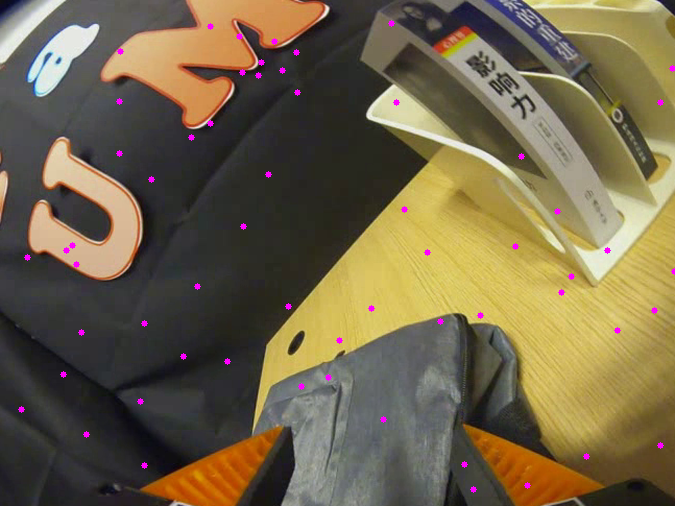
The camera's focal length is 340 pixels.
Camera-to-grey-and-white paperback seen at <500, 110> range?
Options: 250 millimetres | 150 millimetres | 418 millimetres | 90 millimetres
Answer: 150 millimetres
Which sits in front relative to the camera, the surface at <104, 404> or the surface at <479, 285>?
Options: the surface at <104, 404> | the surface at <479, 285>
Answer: the surface at <479, 285>
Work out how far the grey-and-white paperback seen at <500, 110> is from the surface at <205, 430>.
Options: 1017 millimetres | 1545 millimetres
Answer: 1017 millimetres
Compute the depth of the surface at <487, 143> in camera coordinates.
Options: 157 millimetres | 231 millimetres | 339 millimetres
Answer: 231 millimetres
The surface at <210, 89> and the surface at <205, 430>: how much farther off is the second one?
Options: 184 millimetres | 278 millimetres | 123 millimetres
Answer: 278 millimetres
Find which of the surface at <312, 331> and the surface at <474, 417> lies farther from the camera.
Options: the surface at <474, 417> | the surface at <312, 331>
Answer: the surface at <312, 331>
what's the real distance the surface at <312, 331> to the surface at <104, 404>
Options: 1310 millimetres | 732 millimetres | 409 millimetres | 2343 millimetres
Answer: 732 millimetres
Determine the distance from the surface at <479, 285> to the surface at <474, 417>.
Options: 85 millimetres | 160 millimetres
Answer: 160 millimetres
